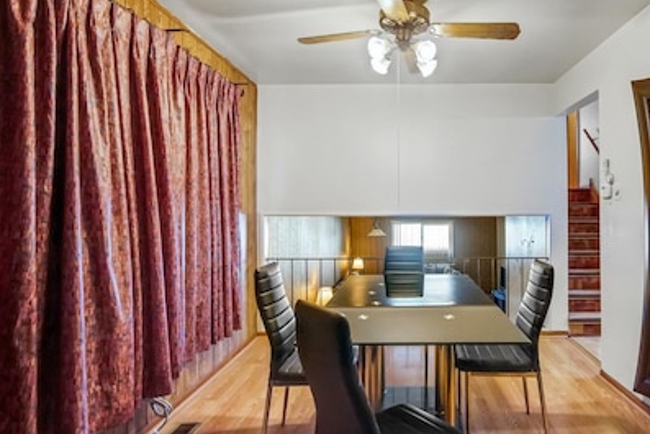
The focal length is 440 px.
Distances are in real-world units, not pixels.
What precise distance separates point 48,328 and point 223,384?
5.67 ft

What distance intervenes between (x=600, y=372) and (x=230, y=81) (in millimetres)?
3768

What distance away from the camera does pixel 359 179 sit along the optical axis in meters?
4.40

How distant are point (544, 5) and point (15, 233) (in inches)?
111

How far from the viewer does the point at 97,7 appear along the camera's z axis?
6.89 ft

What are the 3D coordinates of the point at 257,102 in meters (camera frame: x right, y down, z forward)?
(-0.62, -1.16, 4.56)

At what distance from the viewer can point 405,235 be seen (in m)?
8.36

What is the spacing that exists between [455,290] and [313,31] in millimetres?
2015

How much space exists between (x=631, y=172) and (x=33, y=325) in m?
3.22

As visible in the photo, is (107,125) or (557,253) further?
(557,253)

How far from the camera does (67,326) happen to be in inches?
74.0

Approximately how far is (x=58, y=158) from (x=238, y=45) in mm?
1902

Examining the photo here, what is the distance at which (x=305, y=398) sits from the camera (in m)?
3.05

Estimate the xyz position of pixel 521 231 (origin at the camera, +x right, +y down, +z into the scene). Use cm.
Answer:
(213, 16, 440)

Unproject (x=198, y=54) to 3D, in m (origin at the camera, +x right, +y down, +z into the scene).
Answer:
(-0.85, -1.16, 3.32)

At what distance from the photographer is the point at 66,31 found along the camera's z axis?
1943 millimetres

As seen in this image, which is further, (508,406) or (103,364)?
(508,406)

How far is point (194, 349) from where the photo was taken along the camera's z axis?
3009mm

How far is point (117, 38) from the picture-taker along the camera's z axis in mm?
2259

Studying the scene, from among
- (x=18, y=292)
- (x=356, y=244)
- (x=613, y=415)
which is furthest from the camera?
(x=356, y=244)

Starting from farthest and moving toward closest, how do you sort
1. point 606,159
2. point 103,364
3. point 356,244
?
point 356,244
point 606,159
point 103,364

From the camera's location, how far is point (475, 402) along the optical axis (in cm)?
282

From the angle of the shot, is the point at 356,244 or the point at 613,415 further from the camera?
the point at 356,244
